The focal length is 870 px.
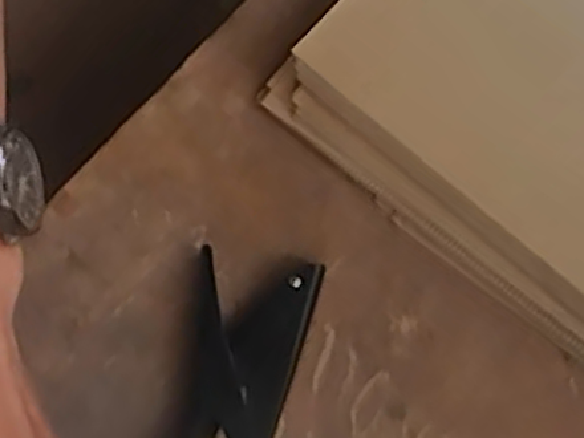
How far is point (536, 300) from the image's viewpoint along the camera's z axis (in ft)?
1.739

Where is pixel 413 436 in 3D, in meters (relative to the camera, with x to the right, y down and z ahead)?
(0.070, 0.125, 0.519)

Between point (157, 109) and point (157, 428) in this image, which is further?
point (157, 109)

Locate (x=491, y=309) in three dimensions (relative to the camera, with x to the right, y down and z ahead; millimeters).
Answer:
(121, 55, 546)

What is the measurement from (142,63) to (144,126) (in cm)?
84.9

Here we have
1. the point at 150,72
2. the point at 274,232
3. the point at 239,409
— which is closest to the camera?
the point at 239,409

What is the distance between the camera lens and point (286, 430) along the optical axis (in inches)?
20.27

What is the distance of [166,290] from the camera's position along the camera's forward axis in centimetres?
52.6

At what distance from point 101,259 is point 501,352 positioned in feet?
0.814

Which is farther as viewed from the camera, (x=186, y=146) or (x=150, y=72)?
(x=150, y=72)

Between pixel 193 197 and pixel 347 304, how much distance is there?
116mm

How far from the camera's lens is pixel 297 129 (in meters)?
0.561

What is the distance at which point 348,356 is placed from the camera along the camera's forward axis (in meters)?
0.531

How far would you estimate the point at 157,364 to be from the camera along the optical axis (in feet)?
1.687

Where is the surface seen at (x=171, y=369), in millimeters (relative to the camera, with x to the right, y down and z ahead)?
(-71, 89, 515)

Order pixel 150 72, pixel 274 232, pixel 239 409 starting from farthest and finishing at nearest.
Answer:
1. pixel 150 72
2. pixel 274 232
3. pixel 239 409

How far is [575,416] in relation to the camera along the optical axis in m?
0.533

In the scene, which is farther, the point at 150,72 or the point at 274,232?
the point at 150,72

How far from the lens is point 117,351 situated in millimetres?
513

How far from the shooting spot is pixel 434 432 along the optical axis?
522 millimetres

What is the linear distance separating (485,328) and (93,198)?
0.254 meters

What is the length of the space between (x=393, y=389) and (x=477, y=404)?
5.0 centimetres

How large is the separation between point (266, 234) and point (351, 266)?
5.6cm
